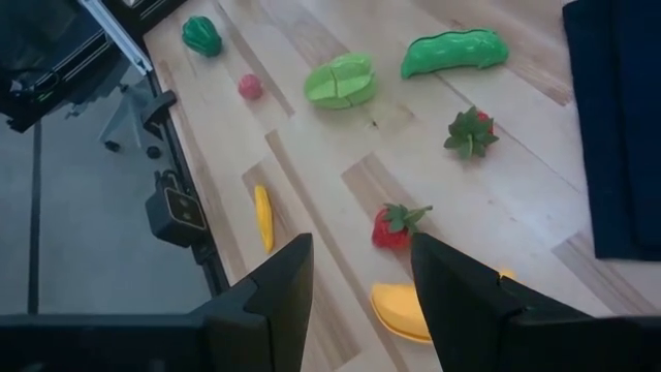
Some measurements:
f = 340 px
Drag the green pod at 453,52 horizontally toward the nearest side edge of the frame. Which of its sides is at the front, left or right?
Right

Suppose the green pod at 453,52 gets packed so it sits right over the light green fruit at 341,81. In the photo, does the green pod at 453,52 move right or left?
Left

